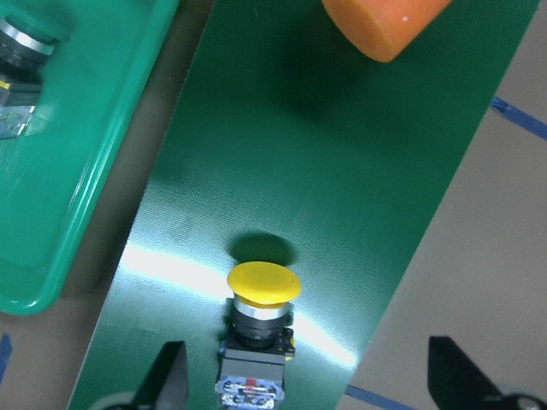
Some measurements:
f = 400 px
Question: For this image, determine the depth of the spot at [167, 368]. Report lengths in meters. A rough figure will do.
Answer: 0.12 m, roughly.

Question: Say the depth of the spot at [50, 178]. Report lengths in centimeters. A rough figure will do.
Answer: I'd say 27 cm.

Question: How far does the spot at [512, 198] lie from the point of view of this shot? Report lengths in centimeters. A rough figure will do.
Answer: It's roughly 30 cm from the lens.

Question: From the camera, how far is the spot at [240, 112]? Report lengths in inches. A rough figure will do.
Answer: About 8 in.

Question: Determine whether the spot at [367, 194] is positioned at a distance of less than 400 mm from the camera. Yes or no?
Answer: yes

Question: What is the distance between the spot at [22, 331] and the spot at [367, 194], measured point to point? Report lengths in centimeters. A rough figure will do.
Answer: ~27 cm

